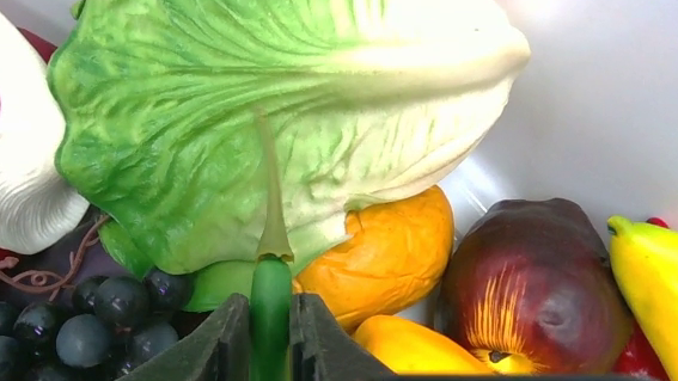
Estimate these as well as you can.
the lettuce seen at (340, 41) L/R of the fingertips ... right
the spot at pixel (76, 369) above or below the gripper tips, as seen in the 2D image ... below
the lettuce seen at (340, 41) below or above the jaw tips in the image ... above
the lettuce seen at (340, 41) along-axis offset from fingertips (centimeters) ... 7.3
